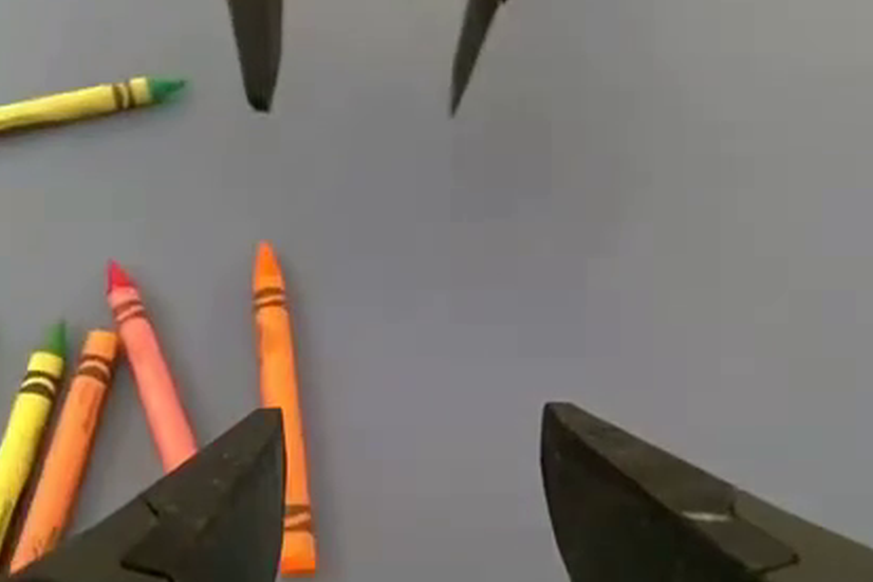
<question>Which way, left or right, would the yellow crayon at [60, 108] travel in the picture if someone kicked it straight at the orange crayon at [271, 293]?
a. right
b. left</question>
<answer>a</answer>
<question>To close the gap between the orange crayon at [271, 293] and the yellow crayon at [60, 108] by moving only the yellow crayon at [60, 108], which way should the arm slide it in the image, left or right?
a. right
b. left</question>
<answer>a</answer>
